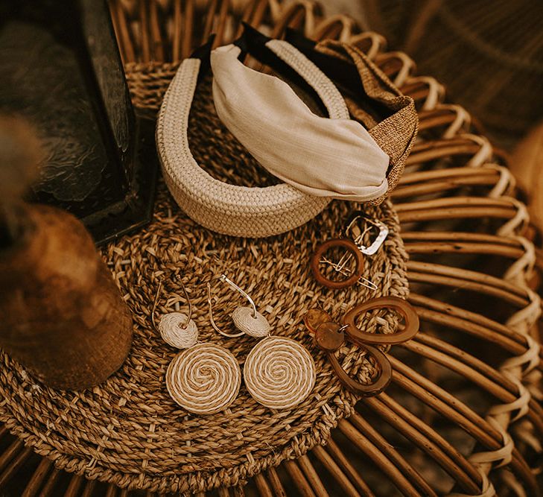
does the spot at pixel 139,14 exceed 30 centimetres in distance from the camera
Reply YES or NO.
YES
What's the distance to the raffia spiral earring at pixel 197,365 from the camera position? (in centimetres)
Maybe 43.2 centimetres.
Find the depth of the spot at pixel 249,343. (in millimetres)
I'd say 452 millimetres.
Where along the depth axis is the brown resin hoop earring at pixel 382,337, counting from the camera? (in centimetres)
Estimated at 43.4 centimetres.
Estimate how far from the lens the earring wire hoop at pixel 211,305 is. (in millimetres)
Depth: 458 millimetres.
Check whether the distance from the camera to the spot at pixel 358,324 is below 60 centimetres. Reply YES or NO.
YES
